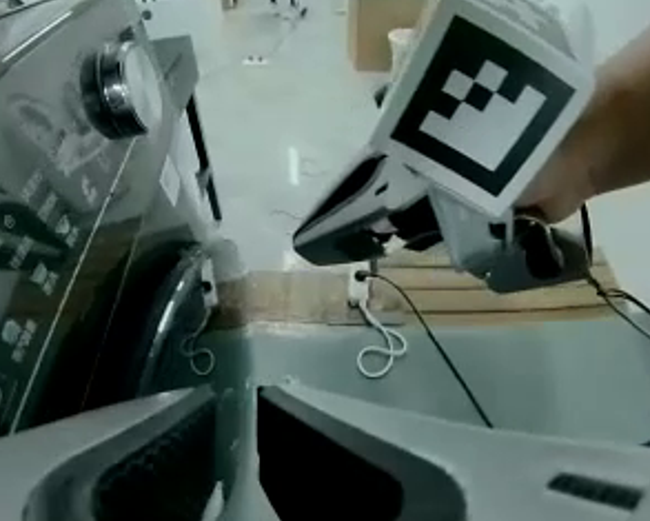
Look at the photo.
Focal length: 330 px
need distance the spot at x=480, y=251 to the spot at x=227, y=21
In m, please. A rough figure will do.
~4.32 m
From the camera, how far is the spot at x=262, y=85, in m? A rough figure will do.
~2.29 m
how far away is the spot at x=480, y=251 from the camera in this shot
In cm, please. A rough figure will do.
~16 cm
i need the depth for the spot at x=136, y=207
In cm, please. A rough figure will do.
~20 cm
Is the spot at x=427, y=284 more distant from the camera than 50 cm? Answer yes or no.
yes
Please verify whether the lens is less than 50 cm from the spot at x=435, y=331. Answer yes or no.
no
